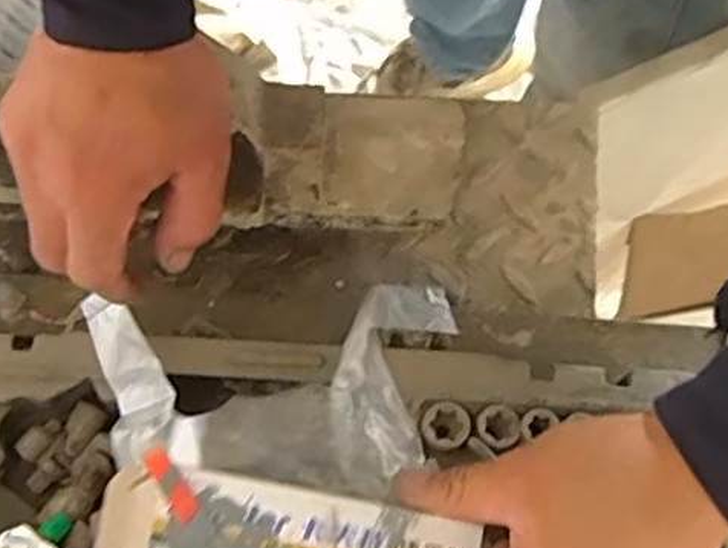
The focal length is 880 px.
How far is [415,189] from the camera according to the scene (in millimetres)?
486

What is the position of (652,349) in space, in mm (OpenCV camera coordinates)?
(157, 44, 511)

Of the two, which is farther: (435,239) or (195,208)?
(435,239)

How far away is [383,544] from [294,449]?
71 millimetres

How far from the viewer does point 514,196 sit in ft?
1.824

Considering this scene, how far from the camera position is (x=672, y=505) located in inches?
13.58

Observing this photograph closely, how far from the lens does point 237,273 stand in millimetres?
511

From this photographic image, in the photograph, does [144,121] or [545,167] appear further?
[545,167]

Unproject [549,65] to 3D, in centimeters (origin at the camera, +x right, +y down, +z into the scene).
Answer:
(15.1, -17.1, 79.2)

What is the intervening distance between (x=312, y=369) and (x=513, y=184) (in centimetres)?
18.6

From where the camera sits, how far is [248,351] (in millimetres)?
454

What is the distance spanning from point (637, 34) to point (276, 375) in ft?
1.249

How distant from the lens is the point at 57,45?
36.8 centimetres

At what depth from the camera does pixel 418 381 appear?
18.03 inches

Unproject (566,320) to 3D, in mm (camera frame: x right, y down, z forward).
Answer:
(114, 28, 524)

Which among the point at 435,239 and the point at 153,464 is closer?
the point at 153,464

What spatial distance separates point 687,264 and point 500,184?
487 millimetres

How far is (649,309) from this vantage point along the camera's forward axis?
38.46 inches

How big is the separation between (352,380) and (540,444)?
0.367ft

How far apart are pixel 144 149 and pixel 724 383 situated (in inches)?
9.77

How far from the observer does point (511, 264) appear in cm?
54.0
